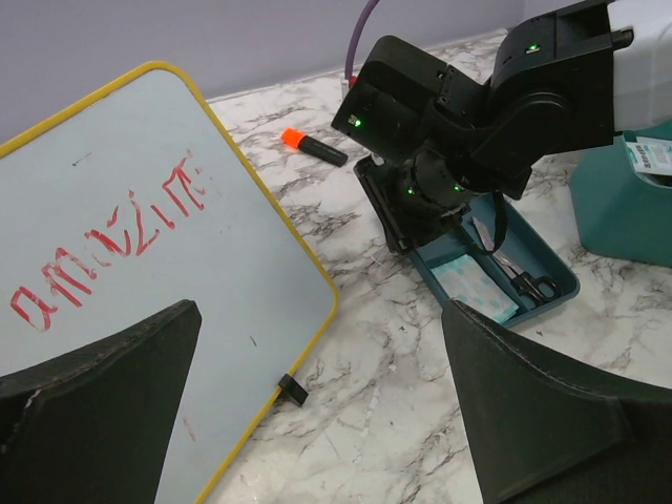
sideways alignment to the scissors: right 24 centimeters
gripper advance to level with the scissors: 20 centimeters
